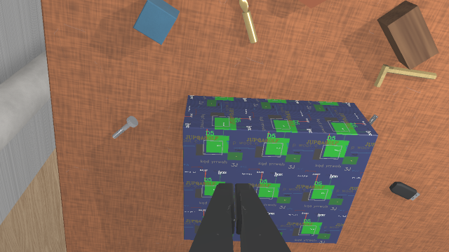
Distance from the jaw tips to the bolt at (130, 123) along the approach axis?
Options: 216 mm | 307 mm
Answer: 216 mm
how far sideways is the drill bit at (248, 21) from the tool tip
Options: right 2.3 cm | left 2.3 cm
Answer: right 2.3 cm
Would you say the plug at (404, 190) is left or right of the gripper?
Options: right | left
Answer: right
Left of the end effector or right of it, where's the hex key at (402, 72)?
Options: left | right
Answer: right
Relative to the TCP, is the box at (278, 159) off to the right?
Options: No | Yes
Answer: Yes
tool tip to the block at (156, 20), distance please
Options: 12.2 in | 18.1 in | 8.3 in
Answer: 8.3 in
